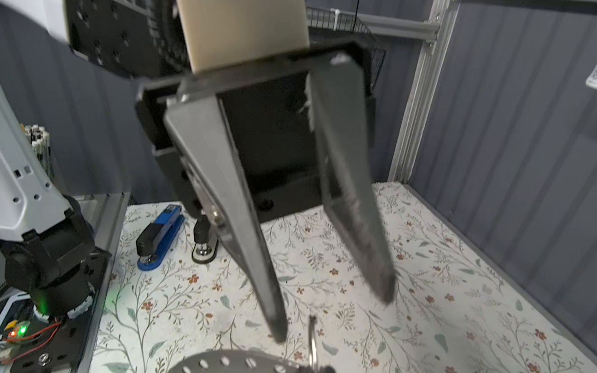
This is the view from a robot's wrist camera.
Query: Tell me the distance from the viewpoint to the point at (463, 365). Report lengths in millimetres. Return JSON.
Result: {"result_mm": 416}
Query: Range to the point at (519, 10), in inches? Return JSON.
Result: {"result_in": 22.5}
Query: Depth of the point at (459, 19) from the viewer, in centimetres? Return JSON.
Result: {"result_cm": 70.9}
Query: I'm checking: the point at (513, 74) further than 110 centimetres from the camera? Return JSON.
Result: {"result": false}
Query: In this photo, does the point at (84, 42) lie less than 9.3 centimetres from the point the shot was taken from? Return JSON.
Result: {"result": false}
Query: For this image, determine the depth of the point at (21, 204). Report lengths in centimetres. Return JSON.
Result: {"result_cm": 36.2}
